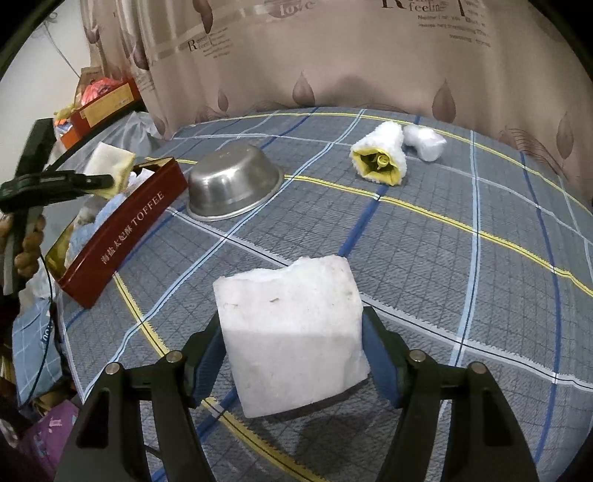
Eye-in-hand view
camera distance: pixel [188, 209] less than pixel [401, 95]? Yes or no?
yes

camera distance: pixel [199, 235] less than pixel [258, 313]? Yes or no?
no

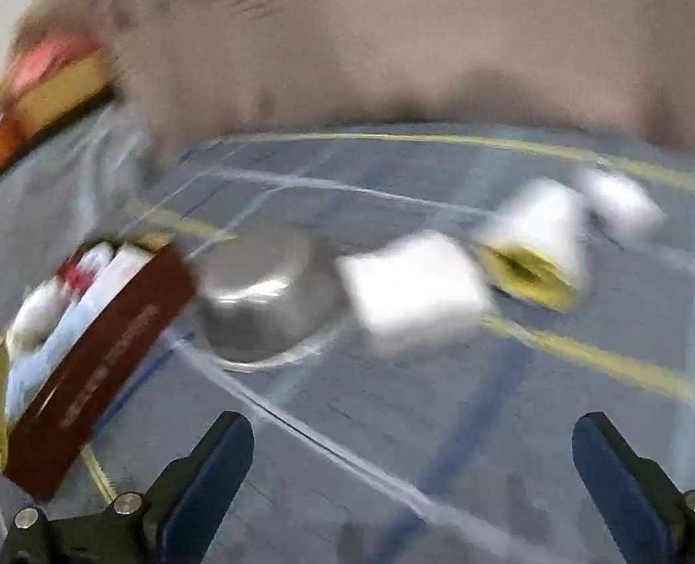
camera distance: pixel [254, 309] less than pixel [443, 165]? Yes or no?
yes

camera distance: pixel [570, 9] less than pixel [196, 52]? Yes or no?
yes

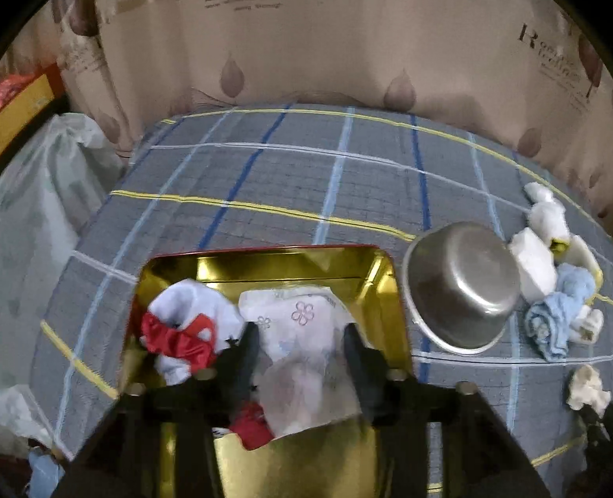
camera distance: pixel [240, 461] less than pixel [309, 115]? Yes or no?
yes

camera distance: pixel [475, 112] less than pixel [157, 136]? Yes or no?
yes

